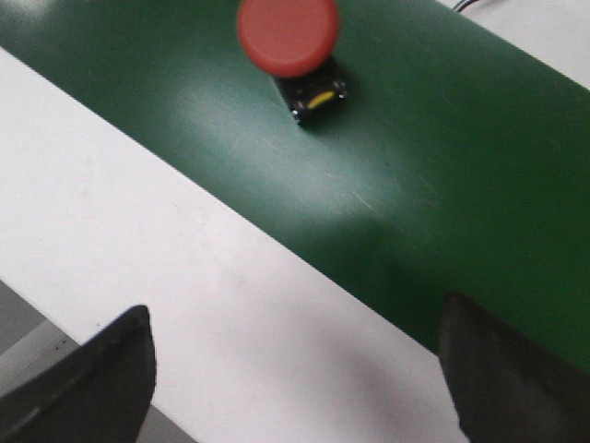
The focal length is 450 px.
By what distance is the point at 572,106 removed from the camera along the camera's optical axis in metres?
0.222

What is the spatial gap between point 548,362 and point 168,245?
27.1 cm

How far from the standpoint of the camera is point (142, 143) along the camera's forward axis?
25.1 centimetres

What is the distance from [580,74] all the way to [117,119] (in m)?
0.283

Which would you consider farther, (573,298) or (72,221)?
(72,221)

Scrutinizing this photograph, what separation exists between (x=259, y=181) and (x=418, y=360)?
0.522 ft

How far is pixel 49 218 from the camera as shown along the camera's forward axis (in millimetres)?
329

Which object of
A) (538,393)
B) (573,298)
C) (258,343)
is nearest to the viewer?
(538,393)

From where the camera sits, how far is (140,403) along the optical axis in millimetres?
103

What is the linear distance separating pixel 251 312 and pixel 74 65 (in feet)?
0.607

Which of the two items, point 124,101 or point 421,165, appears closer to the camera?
point 421,165

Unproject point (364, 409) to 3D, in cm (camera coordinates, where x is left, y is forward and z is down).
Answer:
(-4.7, 29.7, 12.9)

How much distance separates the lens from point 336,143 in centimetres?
23.6

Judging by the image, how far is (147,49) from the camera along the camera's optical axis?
0.254 m

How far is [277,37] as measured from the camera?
15.6 centimetres

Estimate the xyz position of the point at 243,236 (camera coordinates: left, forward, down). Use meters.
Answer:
(0.033, 0.312, 0.018)

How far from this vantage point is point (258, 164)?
24.0 cm

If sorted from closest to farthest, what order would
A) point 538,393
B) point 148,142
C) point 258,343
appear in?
point 538,393 < point 148,142 < point 258,343

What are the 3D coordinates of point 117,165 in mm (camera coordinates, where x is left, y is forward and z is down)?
(125, 326, -32)

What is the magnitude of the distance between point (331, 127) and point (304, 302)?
12.5 centimetres

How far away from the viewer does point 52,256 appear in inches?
12.88

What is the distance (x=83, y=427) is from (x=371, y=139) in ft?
0.616

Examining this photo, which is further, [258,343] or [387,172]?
[258,343]
